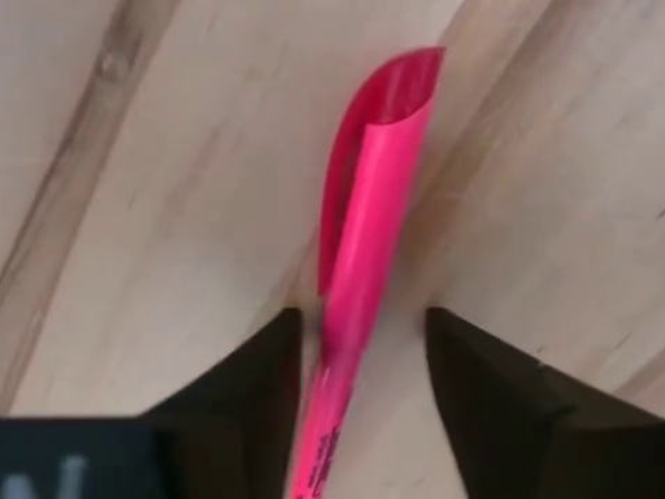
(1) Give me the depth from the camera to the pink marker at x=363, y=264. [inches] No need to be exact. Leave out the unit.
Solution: 4
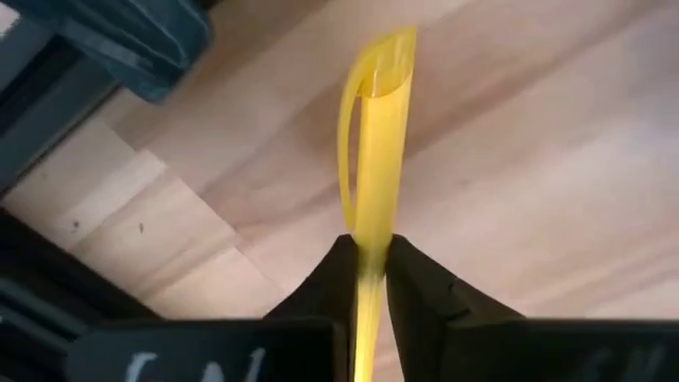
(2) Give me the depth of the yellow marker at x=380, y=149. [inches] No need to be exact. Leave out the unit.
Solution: 4
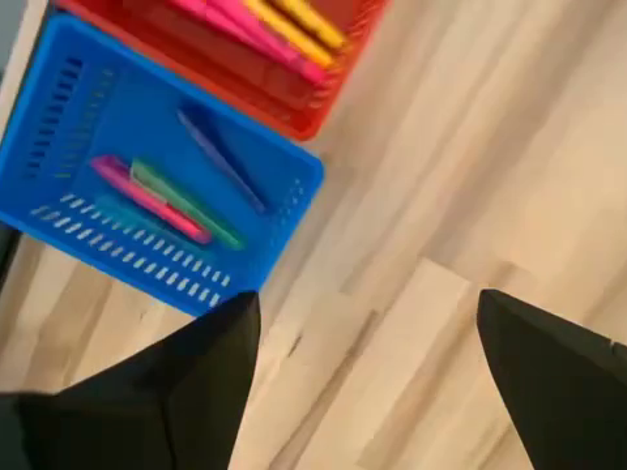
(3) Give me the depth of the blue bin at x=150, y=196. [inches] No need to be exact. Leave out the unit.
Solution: 11
